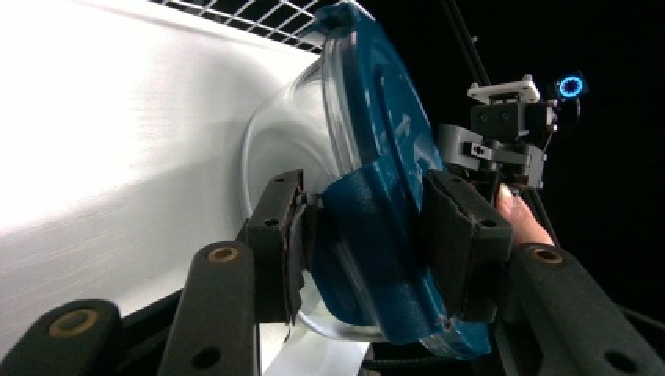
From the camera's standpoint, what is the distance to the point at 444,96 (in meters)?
1.10

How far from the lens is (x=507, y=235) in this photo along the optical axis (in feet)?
0.23

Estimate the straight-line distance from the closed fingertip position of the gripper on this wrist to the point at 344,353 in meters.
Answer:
0.46

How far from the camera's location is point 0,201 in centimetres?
22.3

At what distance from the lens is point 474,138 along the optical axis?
0.747 feet

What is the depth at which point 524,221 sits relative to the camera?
26.4 centimetres

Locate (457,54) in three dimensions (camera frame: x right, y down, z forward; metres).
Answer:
(0.387, -0.418, 1.054)

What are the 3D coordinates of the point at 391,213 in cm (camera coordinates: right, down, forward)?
(1.7, 0.7, 9.7)

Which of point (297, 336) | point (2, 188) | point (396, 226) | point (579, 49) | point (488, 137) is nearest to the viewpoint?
point (396, 226)

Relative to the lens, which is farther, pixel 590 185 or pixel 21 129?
pixel 590 185

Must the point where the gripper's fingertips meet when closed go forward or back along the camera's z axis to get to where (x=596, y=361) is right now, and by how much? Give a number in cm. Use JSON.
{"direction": "back", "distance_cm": 7.1}

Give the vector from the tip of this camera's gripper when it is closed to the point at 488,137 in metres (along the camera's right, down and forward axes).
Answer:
(0.122, -0.051, 0.173)

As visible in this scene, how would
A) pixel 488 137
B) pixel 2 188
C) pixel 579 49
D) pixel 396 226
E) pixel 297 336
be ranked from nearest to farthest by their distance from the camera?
pixel 396 226
pixel 2 188
pixel 488 137
pixel 297 336
pixel 579 49

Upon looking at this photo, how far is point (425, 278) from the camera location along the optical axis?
0.10 meters

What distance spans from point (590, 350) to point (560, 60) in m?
1.21

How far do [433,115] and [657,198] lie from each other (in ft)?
2.31

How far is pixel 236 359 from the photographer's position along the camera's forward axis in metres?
0.05

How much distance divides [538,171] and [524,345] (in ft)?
0.80

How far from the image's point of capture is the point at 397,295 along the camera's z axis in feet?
0.33

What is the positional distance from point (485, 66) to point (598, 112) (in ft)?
1.16

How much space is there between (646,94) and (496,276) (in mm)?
1262

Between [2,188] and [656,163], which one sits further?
[656,163]

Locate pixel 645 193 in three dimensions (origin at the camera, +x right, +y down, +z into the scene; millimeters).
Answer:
(944, 15, 1020)

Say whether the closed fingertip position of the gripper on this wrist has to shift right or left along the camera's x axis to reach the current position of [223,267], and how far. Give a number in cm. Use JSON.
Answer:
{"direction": "left", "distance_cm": 3.1}

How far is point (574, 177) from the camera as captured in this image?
41.98 inches

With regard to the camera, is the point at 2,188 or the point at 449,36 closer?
the point at 2,188

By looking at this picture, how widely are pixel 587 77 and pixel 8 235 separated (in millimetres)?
1275
